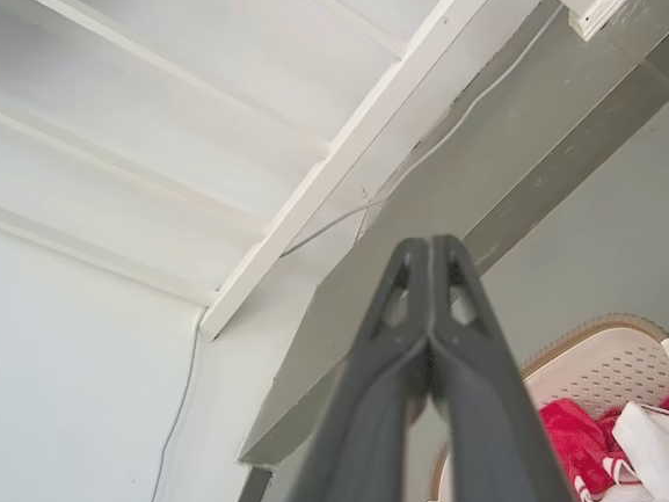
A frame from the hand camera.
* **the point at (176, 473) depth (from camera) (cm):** 114.4
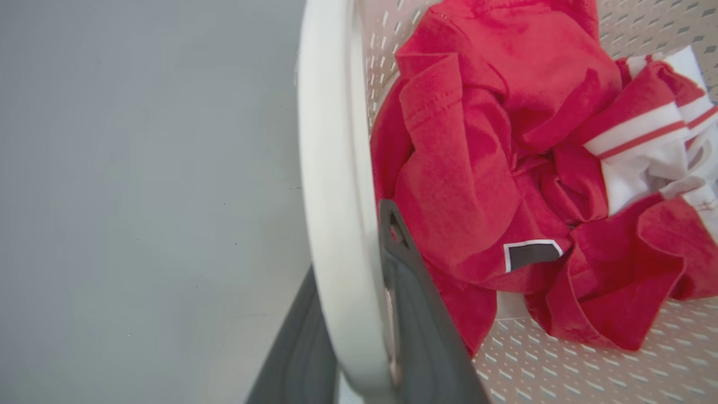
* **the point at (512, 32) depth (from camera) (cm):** 12.2
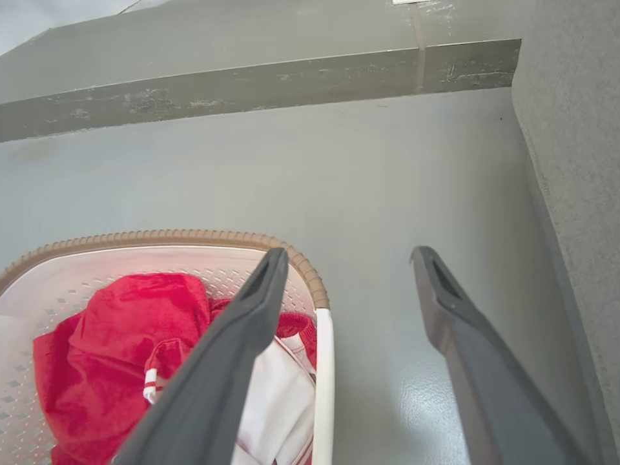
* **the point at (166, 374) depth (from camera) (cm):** 24.1
